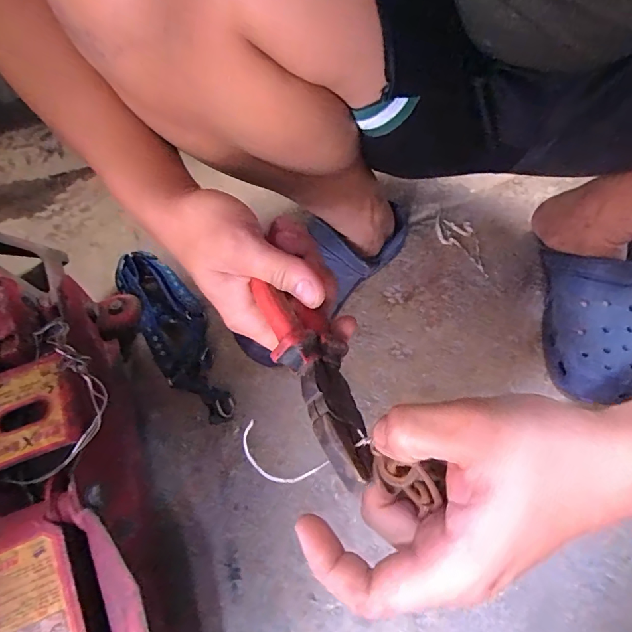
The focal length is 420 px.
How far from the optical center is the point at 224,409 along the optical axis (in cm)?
47.0

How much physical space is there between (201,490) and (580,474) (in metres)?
0.37

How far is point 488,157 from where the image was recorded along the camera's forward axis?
0.44 meters

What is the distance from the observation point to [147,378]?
51.5 centimetres

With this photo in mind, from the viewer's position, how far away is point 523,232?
599 mm

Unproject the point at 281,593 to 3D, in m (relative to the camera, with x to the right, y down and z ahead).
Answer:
(-0.032, 0.261, 0.400)

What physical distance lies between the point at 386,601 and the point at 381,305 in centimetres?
39.4

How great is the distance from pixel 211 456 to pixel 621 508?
382 millimetres

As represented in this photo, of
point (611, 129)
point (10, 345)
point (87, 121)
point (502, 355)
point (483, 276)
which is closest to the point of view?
point (87, 121)

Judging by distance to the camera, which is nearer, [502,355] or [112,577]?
[112,577]

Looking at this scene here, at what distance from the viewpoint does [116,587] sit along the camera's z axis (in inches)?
11.63

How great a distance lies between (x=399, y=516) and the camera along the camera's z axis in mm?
217

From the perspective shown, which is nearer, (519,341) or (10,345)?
(10,345)

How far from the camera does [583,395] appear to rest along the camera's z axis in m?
0.45

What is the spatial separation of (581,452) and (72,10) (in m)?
0.30

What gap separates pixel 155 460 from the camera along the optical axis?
457 millimetres

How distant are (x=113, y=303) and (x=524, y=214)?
1.856 ft

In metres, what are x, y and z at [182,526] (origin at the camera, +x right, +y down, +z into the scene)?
(-0.134, 0.210, 0.425)

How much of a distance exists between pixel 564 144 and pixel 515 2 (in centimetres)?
16.2

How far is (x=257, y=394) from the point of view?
0.51 m

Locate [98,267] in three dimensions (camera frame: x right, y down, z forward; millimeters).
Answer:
(-327, -72, 640)

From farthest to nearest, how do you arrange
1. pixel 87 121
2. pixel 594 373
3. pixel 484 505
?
pixel 594 373 → pixel 87 121 → pixel 484 505

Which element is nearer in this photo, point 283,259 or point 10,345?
point 283,259
